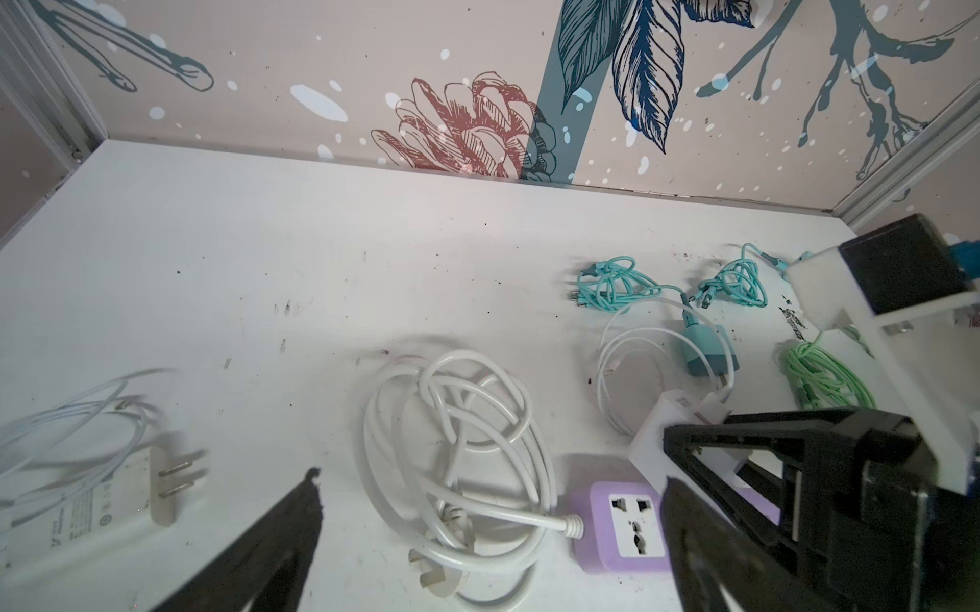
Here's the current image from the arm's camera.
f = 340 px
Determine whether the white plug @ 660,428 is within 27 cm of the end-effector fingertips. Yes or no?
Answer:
Yes.
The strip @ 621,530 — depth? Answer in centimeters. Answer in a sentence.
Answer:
The distance from the camera to the strip @ 621,530 is 22.6 cm.
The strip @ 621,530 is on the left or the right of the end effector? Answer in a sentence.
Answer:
The side of the gripper that the strip @ 621,530 is on is the right.
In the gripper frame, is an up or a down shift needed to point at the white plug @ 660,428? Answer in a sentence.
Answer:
In the gripper frame, pointing straight at the white plug @ 660,428 requires the gripper to move down.
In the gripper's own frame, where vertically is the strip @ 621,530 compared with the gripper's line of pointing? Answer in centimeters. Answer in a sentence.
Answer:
The gripper's vertical error to the strip @ 621,530, expressed in its own frame, is 14.1 cm down.
